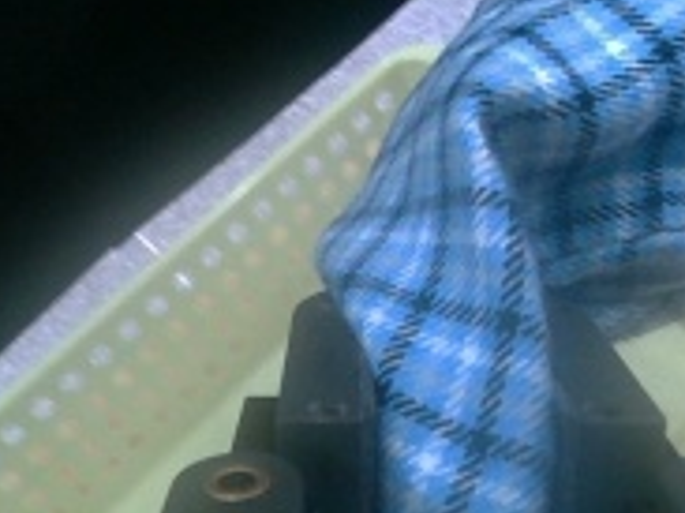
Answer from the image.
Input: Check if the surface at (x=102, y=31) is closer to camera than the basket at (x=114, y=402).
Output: No
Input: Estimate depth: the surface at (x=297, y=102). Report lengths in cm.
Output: 136.1 centimetres
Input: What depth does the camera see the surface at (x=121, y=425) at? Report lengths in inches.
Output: 13.5 inches
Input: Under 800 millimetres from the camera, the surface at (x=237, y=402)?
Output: Yes
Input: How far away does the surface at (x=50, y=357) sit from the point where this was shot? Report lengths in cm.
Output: 31.3 centimetres
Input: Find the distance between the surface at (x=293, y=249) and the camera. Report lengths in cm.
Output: 36.5 centimetres
